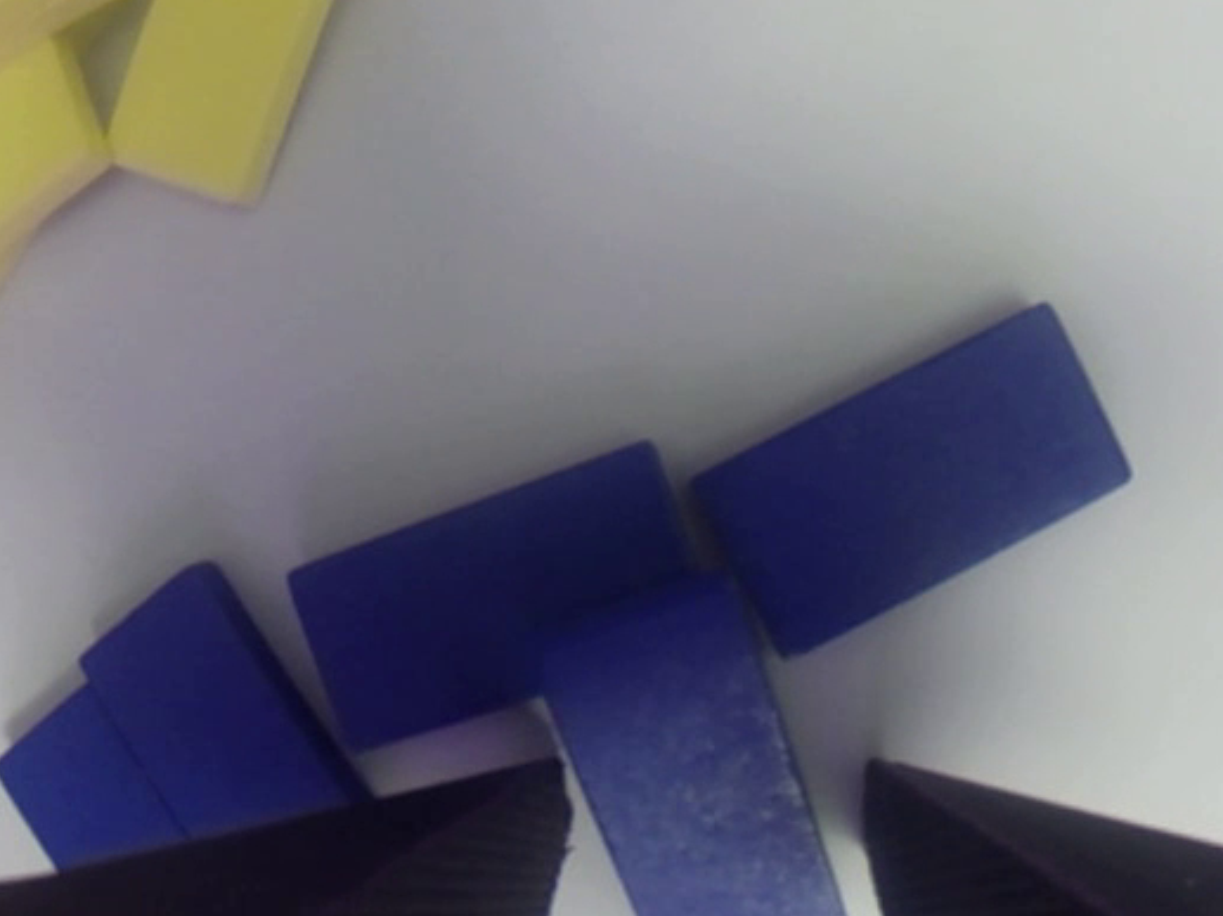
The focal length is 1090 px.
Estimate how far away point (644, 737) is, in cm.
12.1
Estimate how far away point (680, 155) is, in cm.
11.4
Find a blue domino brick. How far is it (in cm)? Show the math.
Position in the image: (954, 458)
Endpoints: (736, 572), (1092, 390)
Apparent size = sqrt((1092 - 736)^2 + (572 - 390)^2) = 400 px
True size ≈ 4.2 cm
Depth = focal length * true size / apparent size = 1090 * 4.2 / 400 = 11.4 cm
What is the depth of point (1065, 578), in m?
0.116
